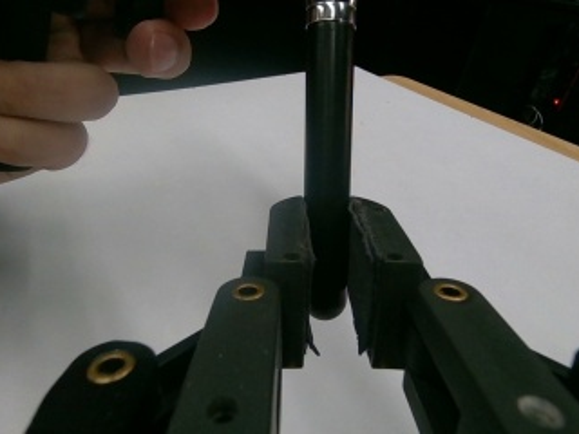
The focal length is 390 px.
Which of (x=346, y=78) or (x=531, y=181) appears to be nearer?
(x=346, y=78)

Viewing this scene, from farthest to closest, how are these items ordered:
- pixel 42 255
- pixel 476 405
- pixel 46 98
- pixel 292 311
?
pixel 42 255
pixel 46 98
pixel 292 311
pixel 476 405

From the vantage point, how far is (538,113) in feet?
5.572

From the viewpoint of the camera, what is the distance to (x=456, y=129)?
1.336 ft

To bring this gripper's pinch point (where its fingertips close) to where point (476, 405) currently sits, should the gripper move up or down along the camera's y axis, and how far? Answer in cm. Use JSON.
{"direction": "down", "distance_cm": 1.7}

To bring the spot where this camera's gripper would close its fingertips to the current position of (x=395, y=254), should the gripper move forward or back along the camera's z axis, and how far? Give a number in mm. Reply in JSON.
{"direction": "back", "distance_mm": 39}

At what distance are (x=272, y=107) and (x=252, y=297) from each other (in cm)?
37.3

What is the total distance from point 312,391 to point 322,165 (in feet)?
0.380

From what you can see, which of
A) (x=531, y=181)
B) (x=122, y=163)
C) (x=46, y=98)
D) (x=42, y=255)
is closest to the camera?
(x=46, y=98)

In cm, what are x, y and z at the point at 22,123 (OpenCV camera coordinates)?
(-8.6, -3.0, 12.6)

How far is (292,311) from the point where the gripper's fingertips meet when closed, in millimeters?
42

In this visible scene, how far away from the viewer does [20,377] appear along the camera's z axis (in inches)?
6.36

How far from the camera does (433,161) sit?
34.3cm

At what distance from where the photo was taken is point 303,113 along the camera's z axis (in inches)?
16.22

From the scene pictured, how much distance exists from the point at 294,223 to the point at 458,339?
0.039 meters

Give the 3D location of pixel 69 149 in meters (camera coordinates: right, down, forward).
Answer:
(-0.078, -0.024, 0.140)

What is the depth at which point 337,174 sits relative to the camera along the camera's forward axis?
0.086 metres

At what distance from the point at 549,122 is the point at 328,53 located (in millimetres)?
2064

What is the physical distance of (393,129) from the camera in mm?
395

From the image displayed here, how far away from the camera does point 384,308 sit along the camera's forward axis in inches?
2.89

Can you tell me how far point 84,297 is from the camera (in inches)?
7.73

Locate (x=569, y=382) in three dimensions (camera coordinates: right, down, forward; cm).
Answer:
(4.1, 2.5, 5.8)

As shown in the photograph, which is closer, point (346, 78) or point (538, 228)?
point (346, 78)

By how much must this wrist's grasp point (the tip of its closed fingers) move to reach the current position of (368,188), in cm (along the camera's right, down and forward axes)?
(5.0, -2.8, 18.7)

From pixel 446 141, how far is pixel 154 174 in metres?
0.270

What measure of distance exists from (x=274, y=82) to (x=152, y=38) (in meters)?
0.384
